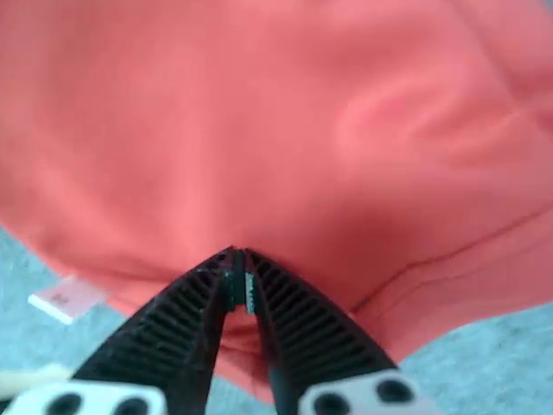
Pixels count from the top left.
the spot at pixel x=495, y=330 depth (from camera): 171 mm
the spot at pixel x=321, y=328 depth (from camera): 96 mm
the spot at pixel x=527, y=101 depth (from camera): 115 mm
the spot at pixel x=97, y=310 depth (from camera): 183 mm
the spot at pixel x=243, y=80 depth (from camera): 118 mm
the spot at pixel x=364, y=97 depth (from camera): 117 mm
